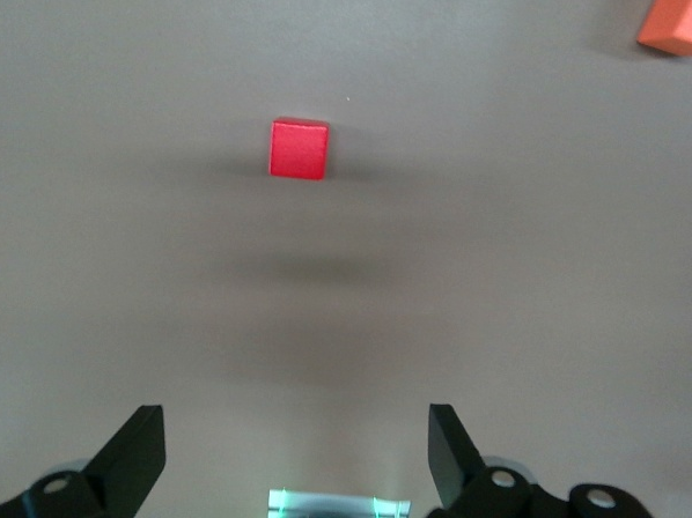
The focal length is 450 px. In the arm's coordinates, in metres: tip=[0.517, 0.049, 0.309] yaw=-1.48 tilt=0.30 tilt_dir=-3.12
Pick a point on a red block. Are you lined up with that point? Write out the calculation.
Red block: pixel (296, 139)
Spot straight below the gripper: (320, 189)
Error right in the image: about -0.019 m
Error up in the image: about 0.058 m
Image right, in the arm's axes = (cos(yaw), sin(yaw)) = (cos(-1.48), sin(-1.48)) = (0.091, -0.996)
Image up, in the arm's axes = (-sin(yaw), cos(yaw)) = (0.996, 0.091)
Move = error right * image right + error up * image up = -0.019 * (0.091, -0.996) + 0.058 * (0.996, 0.091) = (0.056, 0.024) m
Target = tip + move = (0.517, 0.049) + (0.056, 0.024) = (0.573, 0.073) m
Distance to move = sqrt(0.056^2 + 0.024^2) = 0.061 m
Lined up (within 0.02 m)? 0.061 >= 0.02, so no
